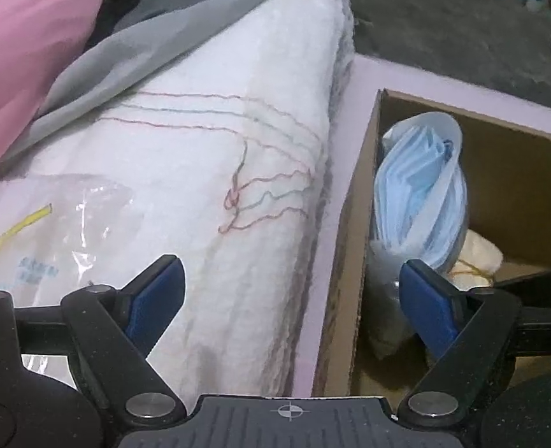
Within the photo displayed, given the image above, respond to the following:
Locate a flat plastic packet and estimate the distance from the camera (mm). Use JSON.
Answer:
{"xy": [37, 232], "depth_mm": 202}

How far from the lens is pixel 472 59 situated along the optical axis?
134.5 cm

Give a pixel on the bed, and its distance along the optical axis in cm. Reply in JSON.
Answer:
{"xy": [190, 143], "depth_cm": 26.8}

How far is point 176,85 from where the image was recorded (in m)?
0.30

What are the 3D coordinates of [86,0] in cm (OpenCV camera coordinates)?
(-15.3, -17.2, 32.9)

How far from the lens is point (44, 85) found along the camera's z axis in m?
0.27

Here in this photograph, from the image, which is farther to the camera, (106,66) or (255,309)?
(106,66)

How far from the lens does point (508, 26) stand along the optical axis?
1523 millimetres

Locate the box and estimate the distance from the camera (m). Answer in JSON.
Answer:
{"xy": [546, 169], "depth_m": 0.244}

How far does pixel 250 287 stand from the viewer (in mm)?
227

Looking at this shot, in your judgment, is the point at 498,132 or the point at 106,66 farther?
the point at 106,66

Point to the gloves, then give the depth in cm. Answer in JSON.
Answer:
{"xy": [479, 255], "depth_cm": 27.1}

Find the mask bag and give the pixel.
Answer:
[419,181]

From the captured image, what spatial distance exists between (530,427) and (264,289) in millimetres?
180

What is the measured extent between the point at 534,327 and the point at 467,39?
1.59 m

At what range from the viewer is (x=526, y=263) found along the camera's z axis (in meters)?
0.31

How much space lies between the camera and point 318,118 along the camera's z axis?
1.031 feet

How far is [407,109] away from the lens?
0.24 metres

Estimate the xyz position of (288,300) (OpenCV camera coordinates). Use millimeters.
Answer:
(6, 39, 243)

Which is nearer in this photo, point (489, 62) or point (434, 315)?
point (434, 315)

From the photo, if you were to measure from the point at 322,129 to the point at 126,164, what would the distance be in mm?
132

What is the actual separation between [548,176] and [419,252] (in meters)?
0.13
